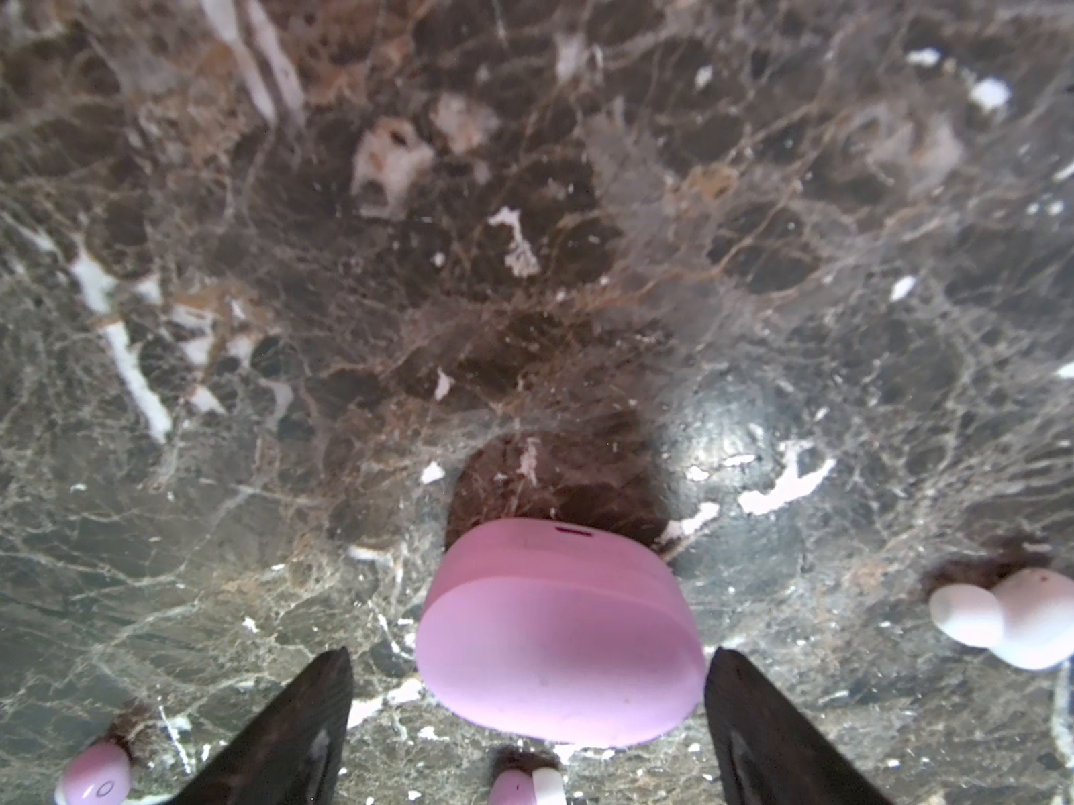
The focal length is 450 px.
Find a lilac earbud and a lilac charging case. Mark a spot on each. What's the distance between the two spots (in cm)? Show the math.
Lilac earbud: at (98, 775), depth ≈ 13.8 cm
Lilac charging case: at (559, 647), depth ≈ 8.5 cm
Difference across the image ≈ 15.1 cm
Depth difference = 13.8 - 8.5 = 5.3 cm
Total distance = sqrt(difference across the image^2 + depth difference^2) = sqrt(15.1^2 + 5.3^2) = 16.0 cm
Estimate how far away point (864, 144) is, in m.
0.08
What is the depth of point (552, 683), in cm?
8.7
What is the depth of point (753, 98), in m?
0.07
